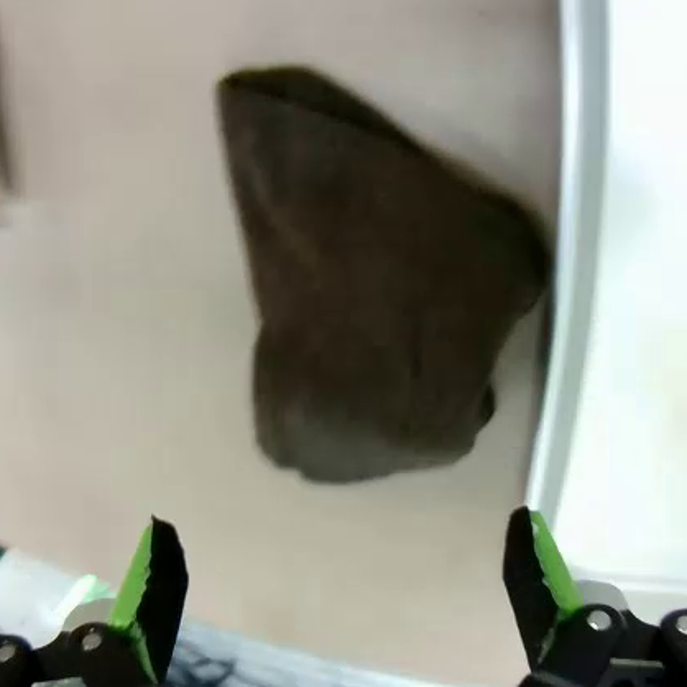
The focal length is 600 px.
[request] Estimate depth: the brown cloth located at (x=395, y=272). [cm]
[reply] The camera is 21.1 centimetres from the brown cloth located at (x=395, y=272).
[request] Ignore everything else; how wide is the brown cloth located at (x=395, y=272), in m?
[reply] Roughly 0.116 metres.
